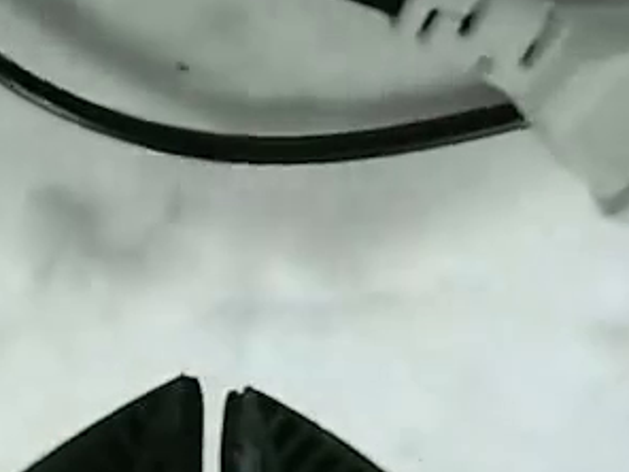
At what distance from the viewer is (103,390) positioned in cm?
14.7

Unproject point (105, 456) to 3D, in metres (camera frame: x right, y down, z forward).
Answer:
(-0.025, 0.026, 0.111)

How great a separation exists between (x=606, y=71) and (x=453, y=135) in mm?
21

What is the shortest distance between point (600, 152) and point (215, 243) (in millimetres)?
52

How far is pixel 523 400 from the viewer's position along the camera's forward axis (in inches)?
5.88

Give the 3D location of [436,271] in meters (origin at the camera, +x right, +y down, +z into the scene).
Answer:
(0.017, 0.005, 0.139)

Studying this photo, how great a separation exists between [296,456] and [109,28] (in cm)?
5.9

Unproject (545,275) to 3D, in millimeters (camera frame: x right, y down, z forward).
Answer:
(33, 6, 140)

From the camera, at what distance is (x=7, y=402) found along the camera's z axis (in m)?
0.147

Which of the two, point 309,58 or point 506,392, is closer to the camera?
point 309,58

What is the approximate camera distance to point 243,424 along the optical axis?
124 millimetres

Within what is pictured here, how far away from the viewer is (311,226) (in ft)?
0.446

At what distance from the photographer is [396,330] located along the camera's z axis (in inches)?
5.65

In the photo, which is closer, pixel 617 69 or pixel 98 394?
pixel 617 69

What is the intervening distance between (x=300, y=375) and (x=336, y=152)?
3.7cm

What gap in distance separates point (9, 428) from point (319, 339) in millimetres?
52

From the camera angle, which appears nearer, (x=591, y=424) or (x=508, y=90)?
(x=508, y=90)

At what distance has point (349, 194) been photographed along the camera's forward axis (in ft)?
0.440

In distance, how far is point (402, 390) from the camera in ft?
0.485

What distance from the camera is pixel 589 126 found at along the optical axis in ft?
0.396

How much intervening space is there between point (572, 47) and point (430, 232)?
1.26 inches
